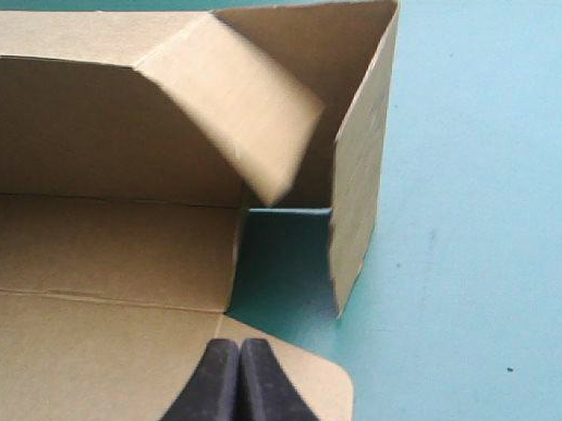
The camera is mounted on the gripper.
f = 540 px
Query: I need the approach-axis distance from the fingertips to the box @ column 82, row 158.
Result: about 30.9 centimeters
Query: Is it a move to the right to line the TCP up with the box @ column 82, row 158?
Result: nope
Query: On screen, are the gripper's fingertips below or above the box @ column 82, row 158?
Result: below
